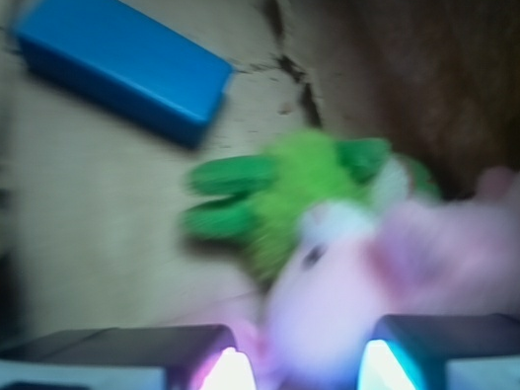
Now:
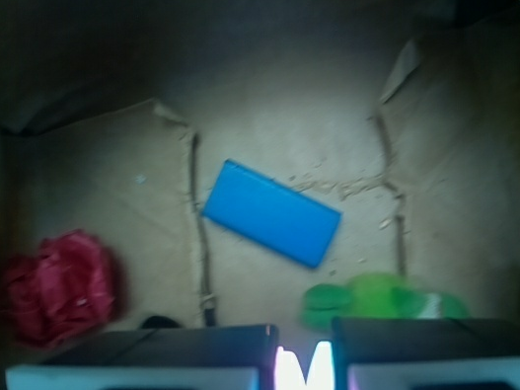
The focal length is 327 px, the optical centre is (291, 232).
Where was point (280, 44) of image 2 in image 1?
out of view
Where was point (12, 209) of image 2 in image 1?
out of view
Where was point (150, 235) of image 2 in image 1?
out of view
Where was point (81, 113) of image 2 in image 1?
out of view
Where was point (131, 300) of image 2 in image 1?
out of view
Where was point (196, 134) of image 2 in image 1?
out of view
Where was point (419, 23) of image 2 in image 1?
out of view
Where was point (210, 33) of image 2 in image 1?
out of view
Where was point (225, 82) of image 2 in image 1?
out of view
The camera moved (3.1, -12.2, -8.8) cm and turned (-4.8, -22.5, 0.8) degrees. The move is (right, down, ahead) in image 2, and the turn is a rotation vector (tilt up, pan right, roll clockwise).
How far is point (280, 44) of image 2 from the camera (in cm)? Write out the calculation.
In image 1: out of view, so can't triangulate
Estimated depth: about 17.2 cm
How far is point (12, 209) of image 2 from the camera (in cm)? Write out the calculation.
In image 1: out of view, so can't triangulate
Estimated depth: about 17.2 cm
